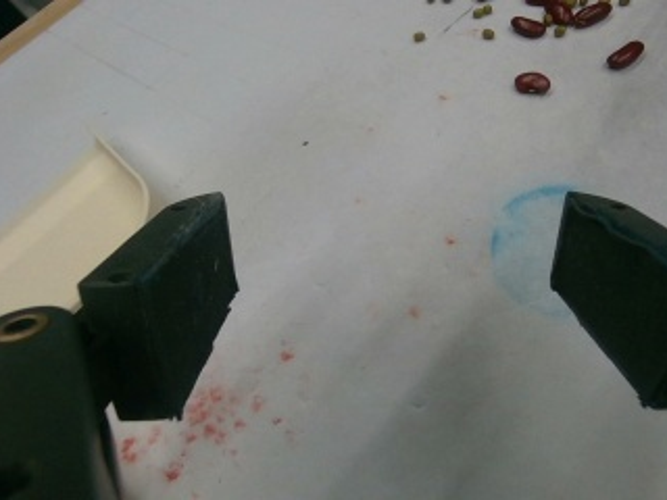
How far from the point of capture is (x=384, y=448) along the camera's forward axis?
133 millimetres

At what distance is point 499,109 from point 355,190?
0.225 ft

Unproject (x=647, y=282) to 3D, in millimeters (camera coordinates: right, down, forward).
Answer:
(56, 6, 75)

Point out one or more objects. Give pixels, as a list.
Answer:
- faint blue ring stain (528,244)

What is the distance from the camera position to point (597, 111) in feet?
0.544

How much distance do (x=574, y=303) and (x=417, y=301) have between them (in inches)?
2.40

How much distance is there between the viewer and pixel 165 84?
0.881 ft

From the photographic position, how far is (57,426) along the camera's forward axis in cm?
5.5

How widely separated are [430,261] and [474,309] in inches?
0.93

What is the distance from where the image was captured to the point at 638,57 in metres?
0.172

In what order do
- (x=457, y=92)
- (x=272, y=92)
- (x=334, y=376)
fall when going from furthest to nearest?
(x=272, y=92)
(x=457, y=92)
(x=334, y=376)

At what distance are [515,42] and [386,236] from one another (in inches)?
4.40

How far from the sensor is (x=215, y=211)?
0.103 m

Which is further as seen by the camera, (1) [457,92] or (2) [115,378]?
(1) [457,92]

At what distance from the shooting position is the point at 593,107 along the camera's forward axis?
167 millimetres

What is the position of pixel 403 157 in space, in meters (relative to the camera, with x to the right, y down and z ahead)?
(0.029, -0.038, 0.185)

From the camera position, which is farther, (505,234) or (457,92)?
(457,92)

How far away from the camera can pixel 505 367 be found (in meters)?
0.133
